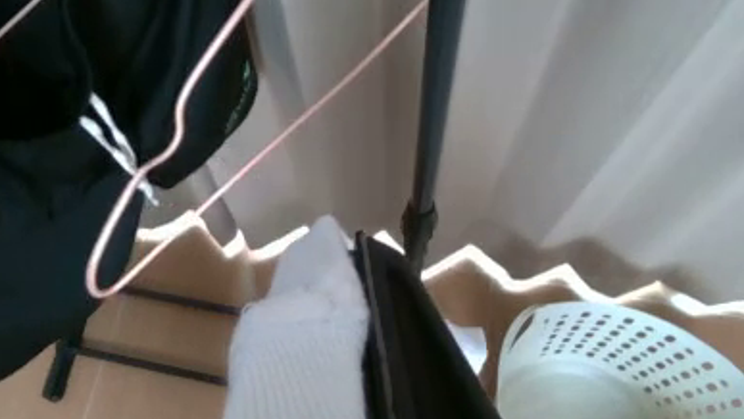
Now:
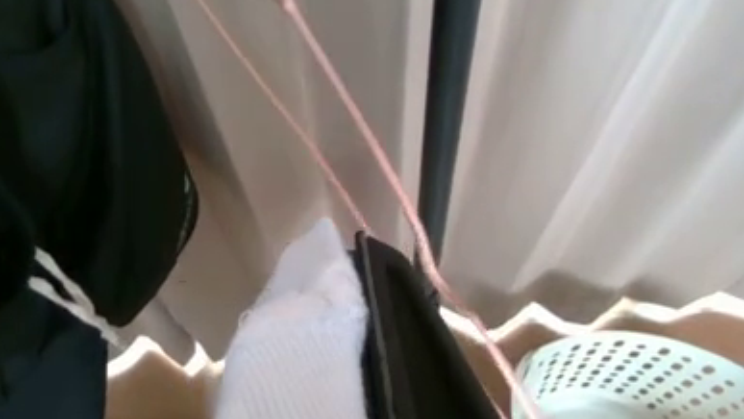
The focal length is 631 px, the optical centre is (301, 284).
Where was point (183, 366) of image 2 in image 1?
[222, 246]
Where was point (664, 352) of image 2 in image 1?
[669, 339]
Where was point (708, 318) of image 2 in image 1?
[738, 322]
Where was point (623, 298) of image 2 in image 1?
[656, 282]
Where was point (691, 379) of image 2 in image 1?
[689, 371]
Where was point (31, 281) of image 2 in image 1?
[83, 120]
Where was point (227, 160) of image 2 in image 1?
[290, 57]
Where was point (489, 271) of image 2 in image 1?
[524, 224]
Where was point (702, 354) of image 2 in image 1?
[707, 351]
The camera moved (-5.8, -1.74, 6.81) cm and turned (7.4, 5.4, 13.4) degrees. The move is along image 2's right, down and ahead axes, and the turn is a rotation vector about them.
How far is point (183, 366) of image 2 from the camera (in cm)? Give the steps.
Match in image 1: (222, 246)
Lens distortion: small
Corrected for the turn = (222, 246) rotated by (-7.4, -5.4, -13.4) degrees = (164, 354)
Parallax in x = 164 - 183 = -19 px
Pixels from centre = 164 - 301 = -137 px
Depth = (focal length * move right - pixels from centre * move ahead) / parallax = (631 * (-5.8) - (-137) * 6.81) / (-19) = (-3659.8 - (-932.97)) / (-19) = -2726.83 / (-19) = 143.5 cm
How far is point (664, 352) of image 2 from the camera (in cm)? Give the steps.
Match in image 1: (669, 339)
Lens distortion: small
Corrected for the turn = (669, 339) rotated by (-7.4, -5.4, -13.4) degrees = (609, 339)
Parallax in x = 609 - 664 = -55 px
Pixels from centre = 609 - 301 = 308 px
Depth = (focal length * move right - pixels from centre * move ahead) / parallax = (631 * (-5.8) - 308 * 6.81) / (-55) = (-3659.8 - 2097.48) / (-55) = -5757.28 / (-55) = 104.7 cm
